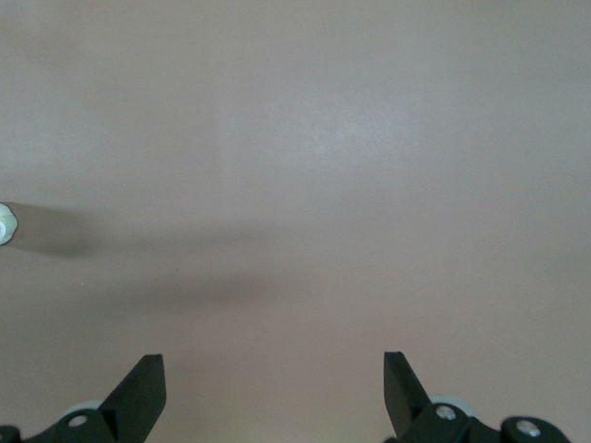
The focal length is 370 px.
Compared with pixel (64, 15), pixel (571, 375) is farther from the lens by 11cm.
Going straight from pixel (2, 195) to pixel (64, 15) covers 31cm.
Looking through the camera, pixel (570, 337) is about 68cm away.
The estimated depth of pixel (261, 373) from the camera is 68cm.
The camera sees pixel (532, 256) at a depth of 66cm.
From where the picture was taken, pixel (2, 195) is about 62cm away.
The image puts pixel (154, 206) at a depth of 63cm.
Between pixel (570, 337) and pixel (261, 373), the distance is 58cm.
